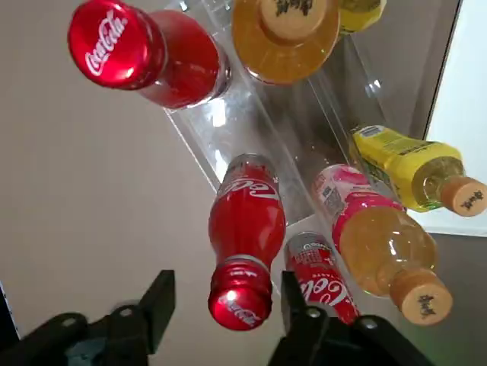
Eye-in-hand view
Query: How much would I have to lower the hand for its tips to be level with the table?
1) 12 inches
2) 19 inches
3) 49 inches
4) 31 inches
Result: 1) 12 inches
